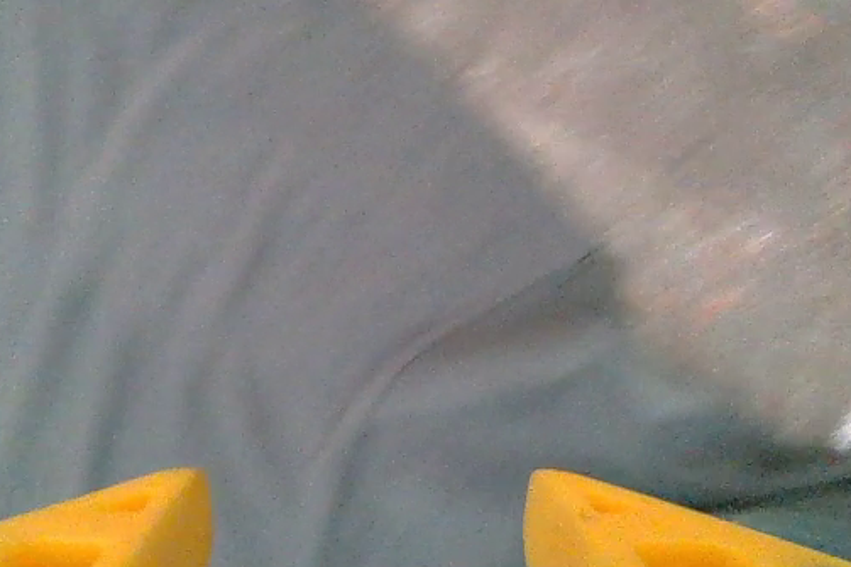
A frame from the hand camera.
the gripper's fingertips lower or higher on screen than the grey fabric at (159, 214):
Lower
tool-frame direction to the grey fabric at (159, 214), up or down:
Down
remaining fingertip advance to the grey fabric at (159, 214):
20.4 cm
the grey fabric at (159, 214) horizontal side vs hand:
Left
